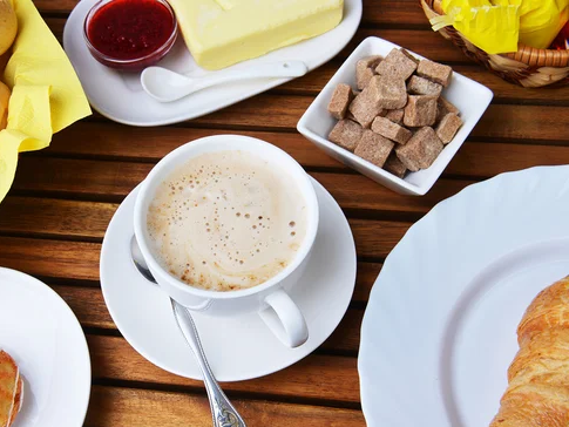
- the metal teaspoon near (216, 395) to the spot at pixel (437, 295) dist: 135 millimetres
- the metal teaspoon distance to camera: 516 millimetres
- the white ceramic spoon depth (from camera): 645 millimetres
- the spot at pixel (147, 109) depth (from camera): 641 millimetres
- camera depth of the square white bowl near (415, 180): 586 millimetres
